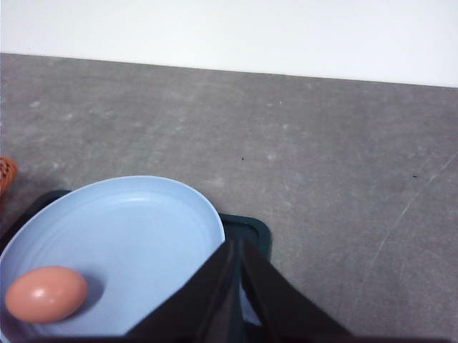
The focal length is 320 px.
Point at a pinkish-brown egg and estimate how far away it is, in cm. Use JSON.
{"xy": [46, 293], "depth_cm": 24.9}
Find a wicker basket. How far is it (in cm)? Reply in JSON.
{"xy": [8, 168], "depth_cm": 33.3}
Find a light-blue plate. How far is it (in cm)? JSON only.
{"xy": [137, 235], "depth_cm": 33.4}
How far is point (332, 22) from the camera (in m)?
0.592
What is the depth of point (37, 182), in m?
0.407
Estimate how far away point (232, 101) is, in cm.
57.7
